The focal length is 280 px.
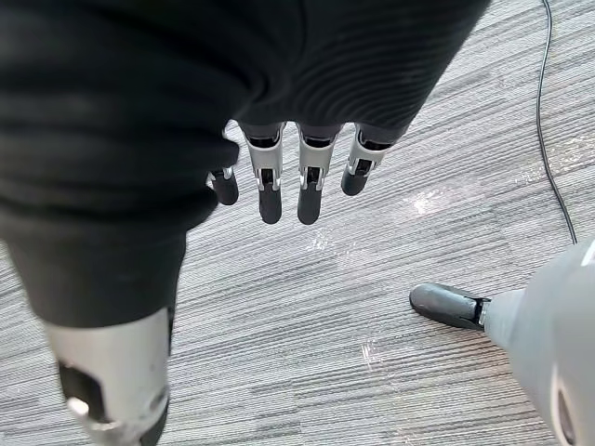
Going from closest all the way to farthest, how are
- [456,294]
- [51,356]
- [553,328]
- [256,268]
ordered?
1. [553,328]
2. [456,294]
3. [256,268]
4. [51,356]

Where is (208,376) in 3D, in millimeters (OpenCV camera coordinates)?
(-192, 339, 661)

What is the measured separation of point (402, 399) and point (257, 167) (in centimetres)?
55.5

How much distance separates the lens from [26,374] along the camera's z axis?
35.84 inches

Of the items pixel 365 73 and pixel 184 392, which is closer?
pixel 365 73

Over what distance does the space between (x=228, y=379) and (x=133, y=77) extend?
711 millimetres

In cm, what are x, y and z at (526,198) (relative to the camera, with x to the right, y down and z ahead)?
(43.2, -6.5, 50.8)

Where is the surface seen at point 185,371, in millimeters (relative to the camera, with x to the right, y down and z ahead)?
(-257, 338, 686)

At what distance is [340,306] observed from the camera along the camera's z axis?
1.917ft

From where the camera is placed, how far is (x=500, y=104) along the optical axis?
0.553 meters

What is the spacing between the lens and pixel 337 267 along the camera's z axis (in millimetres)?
601

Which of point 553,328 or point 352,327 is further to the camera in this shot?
point 352,327

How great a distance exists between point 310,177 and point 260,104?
0.265ft

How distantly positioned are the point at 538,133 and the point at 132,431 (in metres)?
0.729

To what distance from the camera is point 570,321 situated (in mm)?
170

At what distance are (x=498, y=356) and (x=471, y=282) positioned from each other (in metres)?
0.129

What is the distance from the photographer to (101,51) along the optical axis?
0.119 feet

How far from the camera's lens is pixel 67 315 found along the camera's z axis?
49 millimetres

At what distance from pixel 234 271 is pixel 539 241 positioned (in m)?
0.615

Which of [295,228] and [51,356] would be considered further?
[51,356]

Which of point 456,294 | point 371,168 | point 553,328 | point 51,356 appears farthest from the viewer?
point 51,356

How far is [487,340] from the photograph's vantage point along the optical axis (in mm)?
483

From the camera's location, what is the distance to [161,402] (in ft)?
0.216
